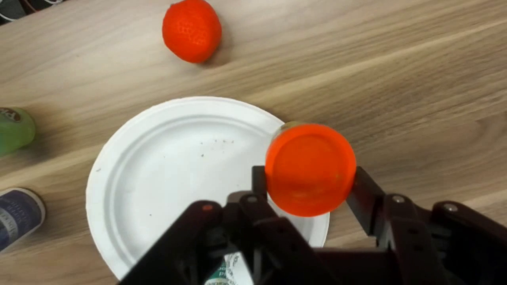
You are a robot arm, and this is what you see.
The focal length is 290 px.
The width across the orange-lidded tub works out to 4.9 centimeters.
A string stretched from the wooden bench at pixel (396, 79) to the white plate at pixel (159, 181) would measure 23.4 centimeters.
Seen from the camera, the wooden bench lies at a depth of 25.3 centimeters.
Of the white plate and the orange-lidded tub, nearest the camera position is the orange-lidded tub.
